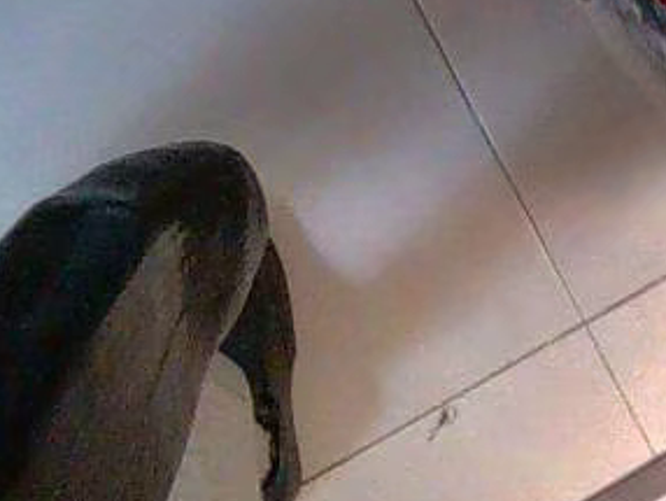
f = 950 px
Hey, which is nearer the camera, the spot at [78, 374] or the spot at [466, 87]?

spot at [78, 374]

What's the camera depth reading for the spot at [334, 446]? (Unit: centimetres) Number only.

69.4

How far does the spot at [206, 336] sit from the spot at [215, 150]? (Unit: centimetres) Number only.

1.8

